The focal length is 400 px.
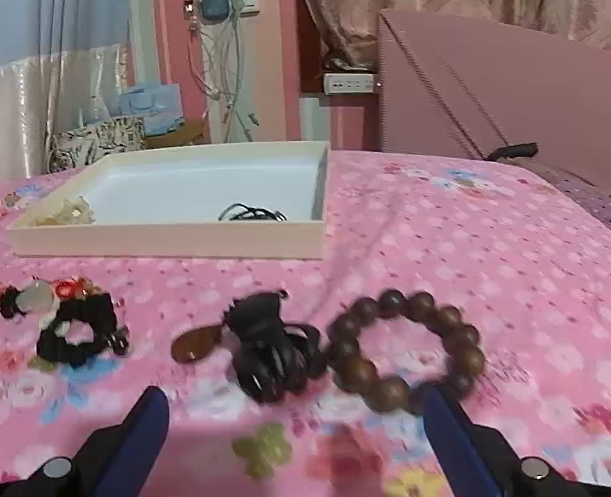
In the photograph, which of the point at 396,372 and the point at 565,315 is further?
the point at 565,315

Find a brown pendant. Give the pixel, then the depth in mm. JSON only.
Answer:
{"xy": [196, 345], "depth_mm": 224}

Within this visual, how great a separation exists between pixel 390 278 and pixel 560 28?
122.0cm

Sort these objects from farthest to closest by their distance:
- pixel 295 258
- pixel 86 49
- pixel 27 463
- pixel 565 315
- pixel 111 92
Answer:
pixel 111 92
pixel 86 49
pixel 295 258
pixel 565 315
pixel 27 463

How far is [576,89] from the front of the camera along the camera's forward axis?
0.935 metres

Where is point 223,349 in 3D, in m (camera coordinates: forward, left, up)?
(0.224, 0.048, -0.059)

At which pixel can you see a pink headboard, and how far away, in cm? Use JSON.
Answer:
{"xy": [581, 109], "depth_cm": 94.9}

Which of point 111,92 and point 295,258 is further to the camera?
point 111,92

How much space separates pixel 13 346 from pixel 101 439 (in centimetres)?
21.9

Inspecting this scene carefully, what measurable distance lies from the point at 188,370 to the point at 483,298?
201mm

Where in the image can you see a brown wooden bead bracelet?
(404, 350)

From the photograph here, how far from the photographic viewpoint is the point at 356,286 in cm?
26.9

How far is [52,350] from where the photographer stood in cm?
20.7

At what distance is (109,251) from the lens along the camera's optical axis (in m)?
0.325

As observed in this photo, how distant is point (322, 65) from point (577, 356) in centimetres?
107.1

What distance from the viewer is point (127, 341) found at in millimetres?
220

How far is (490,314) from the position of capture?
24.3 centimetres

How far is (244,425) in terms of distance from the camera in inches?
6.85

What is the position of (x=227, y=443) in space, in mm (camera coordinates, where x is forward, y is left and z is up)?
(163, 35, -89)

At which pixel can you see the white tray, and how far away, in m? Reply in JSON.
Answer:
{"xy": [164, 244], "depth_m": 0.318}

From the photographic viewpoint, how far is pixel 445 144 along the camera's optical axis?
102.3cm

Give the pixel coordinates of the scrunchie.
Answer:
(81, 337)
